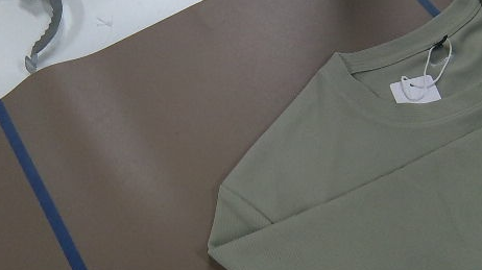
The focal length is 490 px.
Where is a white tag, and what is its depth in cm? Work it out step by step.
Pixel: (414, 84)
Endpoints: (393, 96), (436, 87)
Apparent size = √((436 − 393)² + (96 − 87)²) = 44 px
Real size ≈ 4.3 cm
Depth = focal length × real size / apparent size = 490 × 4.3 / 44 = 47.9 cm
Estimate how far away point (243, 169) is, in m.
0.407
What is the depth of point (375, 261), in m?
0.382
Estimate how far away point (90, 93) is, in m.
0.424
